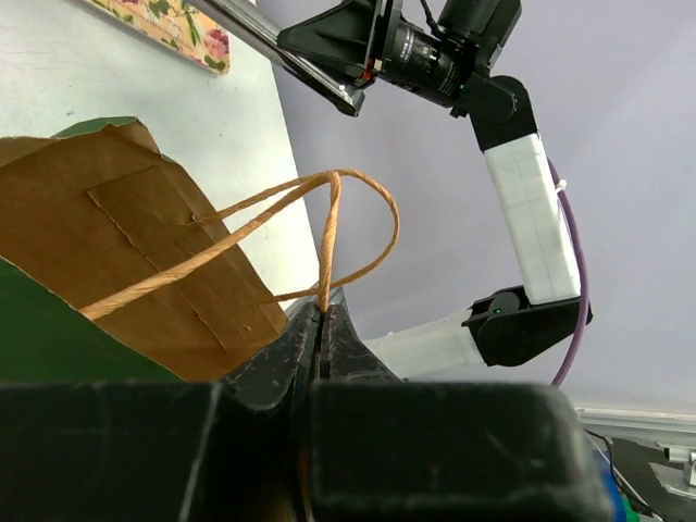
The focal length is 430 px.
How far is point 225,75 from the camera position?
634mm

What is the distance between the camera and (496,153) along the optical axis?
1.437 feet

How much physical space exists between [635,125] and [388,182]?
0.390 meters

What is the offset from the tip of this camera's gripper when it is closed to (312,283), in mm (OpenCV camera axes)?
(-47, 19, 681)

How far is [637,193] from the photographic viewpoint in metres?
0.652

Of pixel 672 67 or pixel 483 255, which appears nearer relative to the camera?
pixel 672 67

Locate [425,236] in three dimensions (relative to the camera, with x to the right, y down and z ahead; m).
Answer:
(0.163, -0.054, 0.811)

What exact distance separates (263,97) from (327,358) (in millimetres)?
709

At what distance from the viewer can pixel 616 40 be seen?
0.594m

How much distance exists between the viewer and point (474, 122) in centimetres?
43.4

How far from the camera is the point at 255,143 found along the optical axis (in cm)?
68.9

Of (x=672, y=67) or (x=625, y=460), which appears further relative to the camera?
(x=625, y=460)

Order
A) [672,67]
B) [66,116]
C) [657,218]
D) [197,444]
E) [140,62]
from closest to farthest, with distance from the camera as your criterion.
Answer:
1. [197,444]
2. [66,116]
3. [140,62]
4. [672,67]
5. [657,218]

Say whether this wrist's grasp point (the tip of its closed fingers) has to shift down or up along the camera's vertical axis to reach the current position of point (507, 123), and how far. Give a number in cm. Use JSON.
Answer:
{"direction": "up", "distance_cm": 15.9}

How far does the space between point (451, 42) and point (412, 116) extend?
32.5cm

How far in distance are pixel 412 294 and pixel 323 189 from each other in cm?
27.5

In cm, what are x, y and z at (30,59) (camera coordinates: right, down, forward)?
(-28.2, -18.8, 38.6)

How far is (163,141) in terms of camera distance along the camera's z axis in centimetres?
52.0

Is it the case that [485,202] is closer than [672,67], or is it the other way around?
[672,67]

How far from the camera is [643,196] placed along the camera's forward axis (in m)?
0.650

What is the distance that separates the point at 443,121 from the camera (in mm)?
723

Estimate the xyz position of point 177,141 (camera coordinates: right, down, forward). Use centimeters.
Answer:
(-20.6, -15.7, 54.1)

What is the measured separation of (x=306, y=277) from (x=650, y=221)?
0.577 metres

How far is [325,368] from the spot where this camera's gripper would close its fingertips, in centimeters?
5.9

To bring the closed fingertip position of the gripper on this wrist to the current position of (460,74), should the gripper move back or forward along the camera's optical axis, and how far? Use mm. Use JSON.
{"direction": "forward", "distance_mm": 278}

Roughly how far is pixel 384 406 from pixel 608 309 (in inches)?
33.05

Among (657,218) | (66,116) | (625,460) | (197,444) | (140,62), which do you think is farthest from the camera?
(625,460)
